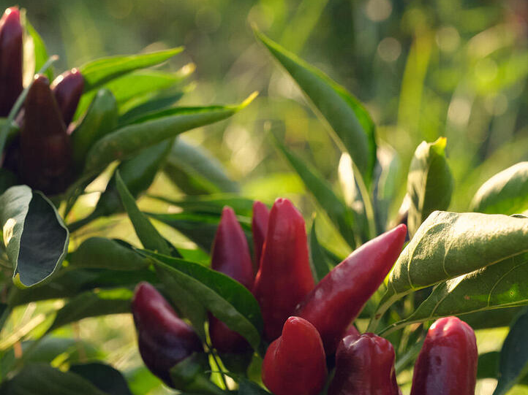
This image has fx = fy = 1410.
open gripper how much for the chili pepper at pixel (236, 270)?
0.013 metres
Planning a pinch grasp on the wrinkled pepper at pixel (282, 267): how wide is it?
0.017 metres
